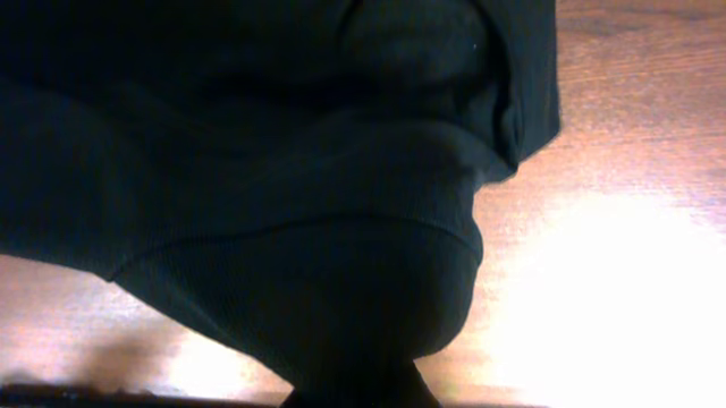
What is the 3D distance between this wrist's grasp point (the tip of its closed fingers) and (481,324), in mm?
251

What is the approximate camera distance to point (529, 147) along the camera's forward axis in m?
0.273

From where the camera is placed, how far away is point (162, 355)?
15.92 inches

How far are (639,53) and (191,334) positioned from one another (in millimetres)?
463

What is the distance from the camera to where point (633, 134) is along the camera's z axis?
0.257 m

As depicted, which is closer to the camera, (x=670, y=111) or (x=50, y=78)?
(x=670, y=111)

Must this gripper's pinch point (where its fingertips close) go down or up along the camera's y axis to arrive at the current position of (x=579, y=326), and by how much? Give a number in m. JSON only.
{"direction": "down", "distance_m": 0.065}

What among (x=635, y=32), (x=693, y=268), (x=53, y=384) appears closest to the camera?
(x=635, y=32)

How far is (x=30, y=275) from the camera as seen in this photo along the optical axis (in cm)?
42.5

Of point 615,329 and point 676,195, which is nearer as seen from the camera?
point 676,195

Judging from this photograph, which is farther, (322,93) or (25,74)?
(25,74)

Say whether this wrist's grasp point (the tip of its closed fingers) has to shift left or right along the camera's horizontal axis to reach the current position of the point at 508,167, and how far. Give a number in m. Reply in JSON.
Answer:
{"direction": "right", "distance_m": 0.113}

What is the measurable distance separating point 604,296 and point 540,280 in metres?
0.048

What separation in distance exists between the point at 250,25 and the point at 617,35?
0.264 m

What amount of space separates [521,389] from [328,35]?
1.093 ft

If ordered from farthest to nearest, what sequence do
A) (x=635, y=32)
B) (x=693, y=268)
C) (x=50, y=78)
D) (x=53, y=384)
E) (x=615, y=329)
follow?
(x=53, y=384) > (x=50, y=78) > (x=615, y=329) > (x=693, y=268) > (x=635, y=32)

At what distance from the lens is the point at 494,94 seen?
26.1 centimetres

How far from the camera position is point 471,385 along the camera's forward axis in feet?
1.074

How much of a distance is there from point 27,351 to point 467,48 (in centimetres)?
60.5

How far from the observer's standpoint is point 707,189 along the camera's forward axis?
254mm

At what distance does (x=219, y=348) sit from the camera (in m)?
0.384

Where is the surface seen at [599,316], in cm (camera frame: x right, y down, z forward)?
(19.0, 9.0, 28.9)

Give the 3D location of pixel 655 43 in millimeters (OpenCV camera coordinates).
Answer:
(197, -106, 243)

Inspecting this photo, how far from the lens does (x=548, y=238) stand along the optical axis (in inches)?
11.24

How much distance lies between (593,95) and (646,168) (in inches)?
2.53

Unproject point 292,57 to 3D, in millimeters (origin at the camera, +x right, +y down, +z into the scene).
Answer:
(-52, -113, 284)

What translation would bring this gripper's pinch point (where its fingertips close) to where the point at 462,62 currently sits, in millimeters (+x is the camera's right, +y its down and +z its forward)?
(73, -134, 165)
